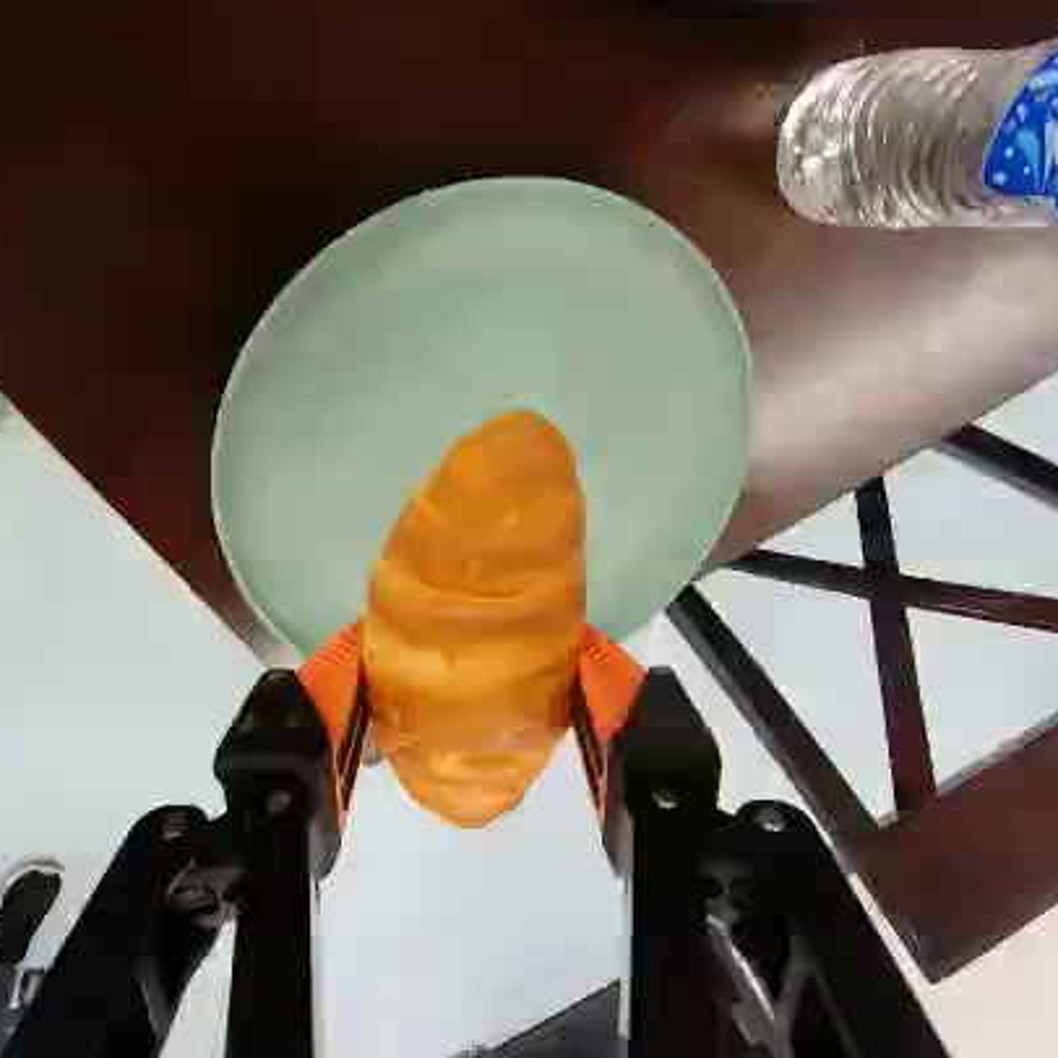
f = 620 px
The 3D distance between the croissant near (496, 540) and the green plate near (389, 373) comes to 13.5 cm.
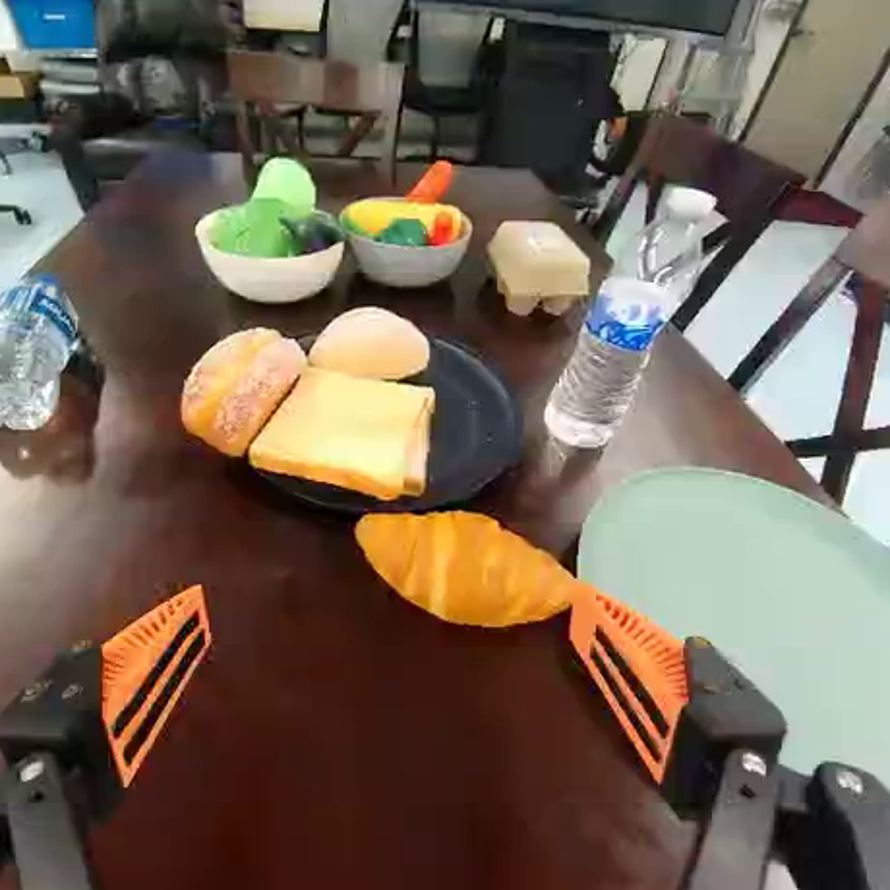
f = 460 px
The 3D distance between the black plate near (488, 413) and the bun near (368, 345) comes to 12.2 cm.
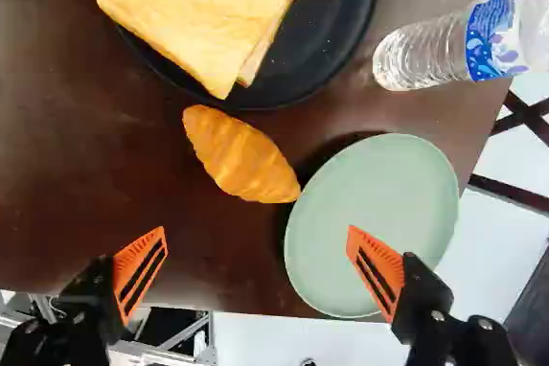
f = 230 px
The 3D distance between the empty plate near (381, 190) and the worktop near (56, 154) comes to 35.6 cm.
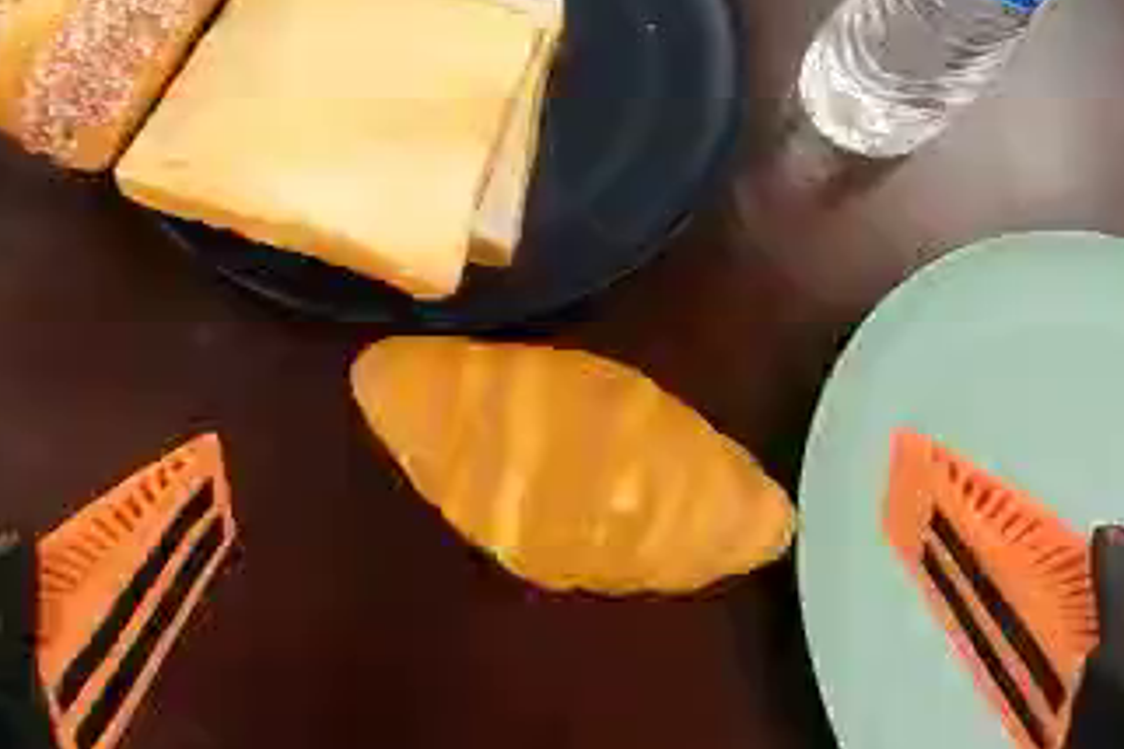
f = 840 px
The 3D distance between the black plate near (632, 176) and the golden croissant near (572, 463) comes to 12.3 cm.
